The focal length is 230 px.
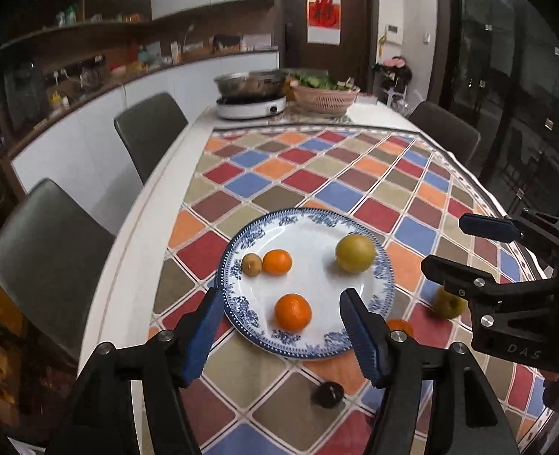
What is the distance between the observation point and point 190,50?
4.473 feet

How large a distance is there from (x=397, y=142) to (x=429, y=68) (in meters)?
1.539

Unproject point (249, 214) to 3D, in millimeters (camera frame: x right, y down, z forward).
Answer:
(-47, -20, 356)

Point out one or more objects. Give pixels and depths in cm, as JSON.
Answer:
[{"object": "green apple", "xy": [448, 304], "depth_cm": 19.9}, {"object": "yellow-green pear", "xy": [355, 253], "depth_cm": 24.5}, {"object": "dark fruit", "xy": [327, 394], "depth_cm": 15.8}, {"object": "small brown fruit", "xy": [251, 264], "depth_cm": 26.0}, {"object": "white cooker", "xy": [247, 111], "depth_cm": 64.6}, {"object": "blue-and-white plate", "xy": [248, 235], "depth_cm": 30.8}]

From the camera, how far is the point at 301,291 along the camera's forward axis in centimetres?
25.7

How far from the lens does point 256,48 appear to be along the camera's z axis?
58.73 inches

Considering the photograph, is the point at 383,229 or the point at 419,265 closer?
the point at 419,265

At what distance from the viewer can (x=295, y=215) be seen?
0.334 metres

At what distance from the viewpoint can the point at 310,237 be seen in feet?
1.030

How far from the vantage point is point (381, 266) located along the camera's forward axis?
0.266 meters

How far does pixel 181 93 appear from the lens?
4.974 feet

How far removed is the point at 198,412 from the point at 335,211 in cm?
33.6

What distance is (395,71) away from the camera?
148.0 centimetres

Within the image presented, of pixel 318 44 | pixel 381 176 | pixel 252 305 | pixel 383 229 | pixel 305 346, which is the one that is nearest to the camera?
pixel 305 346

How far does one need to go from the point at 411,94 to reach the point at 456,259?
2.055 metres

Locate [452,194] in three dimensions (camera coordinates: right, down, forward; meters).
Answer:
(0.392, -0.078, 0.399)

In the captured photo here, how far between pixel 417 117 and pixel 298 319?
0.951m

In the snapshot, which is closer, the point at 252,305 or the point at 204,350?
the point at 204,350
